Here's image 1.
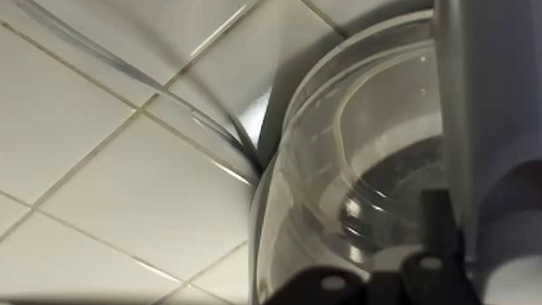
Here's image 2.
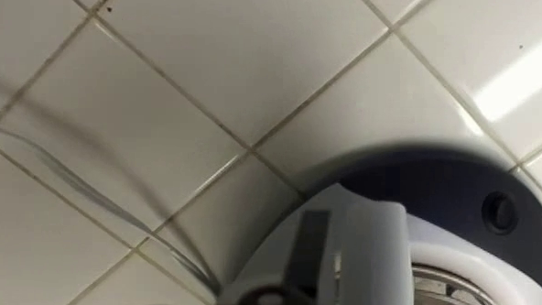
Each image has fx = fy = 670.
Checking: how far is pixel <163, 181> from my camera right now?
43 centimeters.
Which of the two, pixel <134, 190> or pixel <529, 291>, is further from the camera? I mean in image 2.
Pixel <134, 190>.
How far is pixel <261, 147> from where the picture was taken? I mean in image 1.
39 centimeters.
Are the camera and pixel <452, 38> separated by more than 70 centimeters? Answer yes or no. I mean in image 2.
No.
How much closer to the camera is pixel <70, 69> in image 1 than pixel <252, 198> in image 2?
6 centimeters.
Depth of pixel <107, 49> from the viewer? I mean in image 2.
39 centimeters.
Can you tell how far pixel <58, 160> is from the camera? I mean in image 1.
41 centimeters.
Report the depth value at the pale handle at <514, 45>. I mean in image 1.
13 centimeters.
